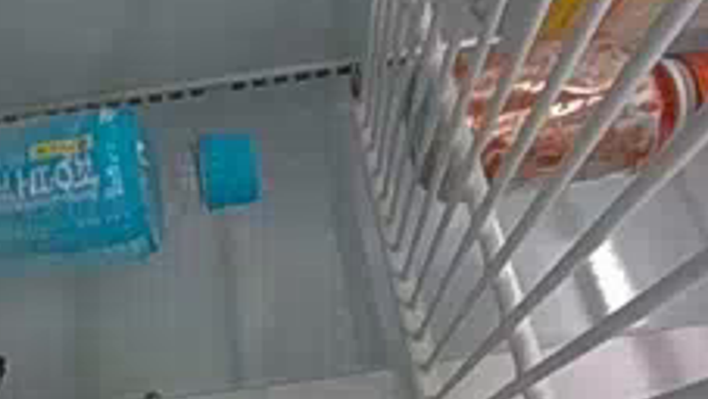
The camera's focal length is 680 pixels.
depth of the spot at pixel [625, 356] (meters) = 0.405
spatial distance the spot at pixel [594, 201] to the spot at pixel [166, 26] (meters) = 0.290
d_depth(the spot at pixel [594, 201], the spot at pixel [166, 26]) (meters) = 0.086
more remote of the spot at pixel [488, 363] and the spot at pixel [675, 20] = spot at pixel [488, 363]
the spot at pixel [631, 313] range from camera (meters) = 0.142
